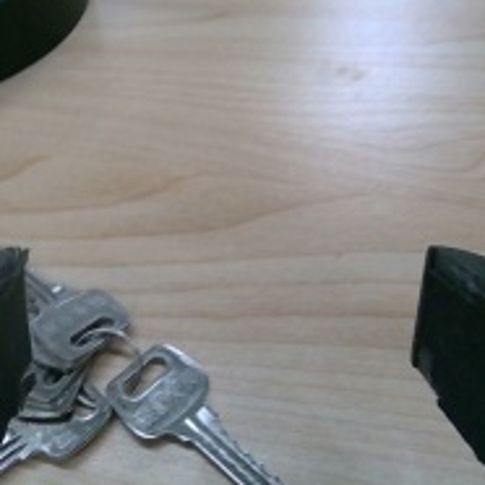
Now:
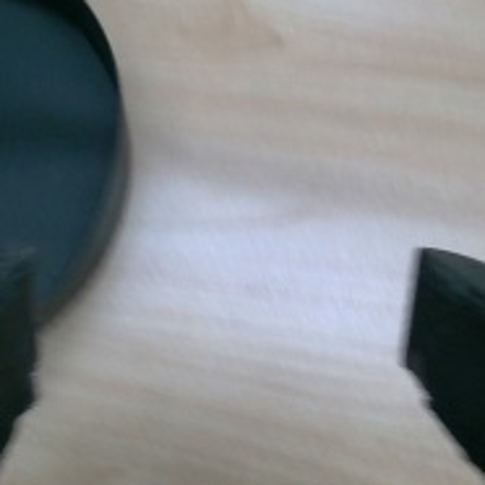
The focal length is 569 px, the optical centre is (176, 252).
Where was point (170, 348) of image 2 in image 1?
[101, 88]
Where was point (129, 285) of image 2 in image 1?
[74, 57]
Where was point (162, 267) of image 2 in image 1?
[103, 47]
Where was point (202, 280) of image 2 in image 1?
[132, 53]
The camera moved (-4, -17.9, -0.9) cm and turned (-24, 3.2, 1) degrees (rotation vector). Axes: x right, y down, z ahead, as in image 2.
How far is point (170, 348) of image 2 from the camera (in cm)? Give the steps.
Same point in image 1: (101, 88)
Lens distortion: small
With the camera's turn undone = (101, 88) rotated by (24, -3.2, -1) degrees = (38, -229)
Parallax in y = -229 − 348 = -577 px
Pixels from centre = -229 − 252 = -481 px
Depth = (focal length × move down − pixels from centre × move ahead) ÷ parallax = (569 × (-17.9) − (-481) × (-0.9)) ÷ (-577) = (-10185.1 − 432.9) ÷ (-577) = -10618 ÷ (-577) = 18.4 cm
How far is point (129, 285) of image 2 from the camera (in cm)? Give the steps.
Same point in image 1: (74, 57)
Lens distortion: small
With the camera's turn undone = (74, 57) rotated by (24, -3.2, -1) degrees = (-2, -280)
Parallax in y = -280 − 285 = -565 px
Pixels from centre = -280 − 252 = -532 px
Depth = (focal length × move down − pixels from centre × move ahead) ÷ parallax = (569 × (-17.9) − (-532) × (-0.9)) ÷ (-565) = (-10185.1 − 478.8) ÷ (-565) = -10663.9 ÷ (-565) = 18.9 cm
